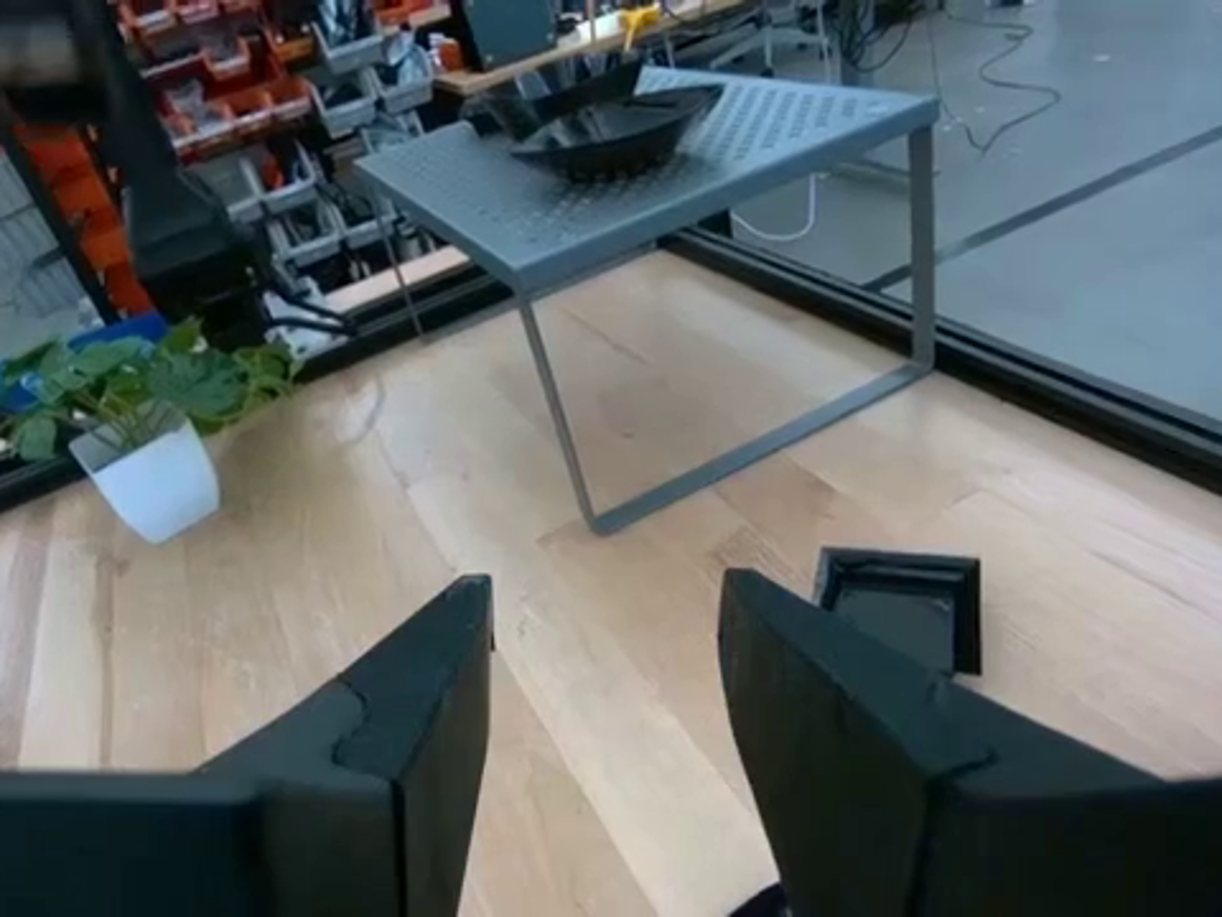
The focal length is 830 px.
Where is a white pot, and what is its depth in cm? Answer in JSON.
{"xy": [154, 482], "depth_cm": 51.2}
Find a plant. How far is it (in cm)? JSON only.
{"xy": [126, 380], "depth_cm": 49.0}
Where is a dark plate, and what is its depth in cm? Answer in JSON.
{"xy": [619, 138], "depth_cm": 39.5}
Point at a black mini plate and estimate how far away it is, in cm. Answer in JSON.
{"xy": [902, 594], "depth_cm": 34.4}
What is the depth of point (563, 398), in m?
0.559
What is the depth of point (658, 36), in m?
2.209
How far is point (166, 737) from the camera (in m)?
0.394
